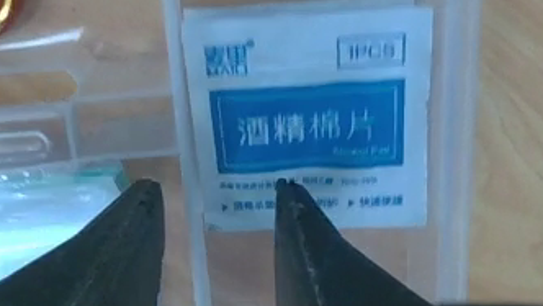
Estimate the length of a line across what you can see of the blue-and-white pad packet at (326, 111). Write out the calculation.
True size ≈ 5.1 cm
Endpoints: (191, 114), (427, 109)
Apparent size = √((427 - 191)² + (114 - 109)²) = 236 px
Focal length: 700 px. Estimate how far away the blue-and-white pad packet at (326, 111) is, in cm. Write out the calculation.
Distance = focal length × true size / apparent size = 700 × 5.1 / 236 = 15.1 cm
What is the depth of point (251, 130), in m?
0.152
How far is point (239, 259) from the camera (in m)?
0.175
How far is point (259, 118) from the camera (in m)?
0.152
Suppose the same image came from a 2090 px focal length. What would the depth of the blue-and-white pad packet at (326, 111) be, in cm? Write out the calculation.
Distance = focal length × true size / apparent size = 2090 × 5.1 / 236 = 45.2 cm
